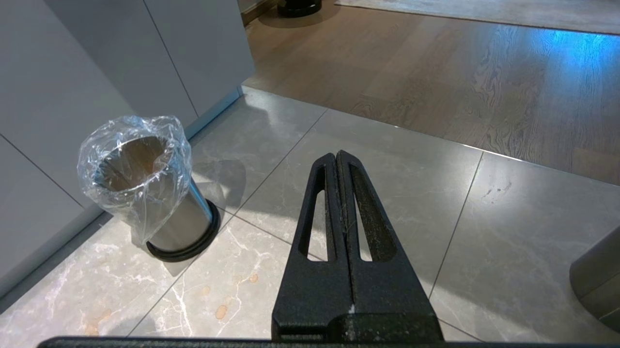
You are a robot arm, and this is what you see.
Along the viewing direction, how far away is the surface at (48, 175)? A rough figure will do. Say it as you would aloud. eighty centimetres
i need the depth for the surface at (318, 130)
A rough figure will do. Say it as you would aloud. one hundred seventeen centimetres
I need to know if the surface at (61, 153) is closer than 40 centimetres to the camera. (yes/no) no
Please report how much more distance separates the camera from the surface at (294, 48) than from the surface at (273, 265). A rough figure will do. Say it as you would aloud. seventy-eight centimetres
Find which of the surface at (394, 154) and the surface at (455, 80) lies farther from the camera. the surface at (455, 80)
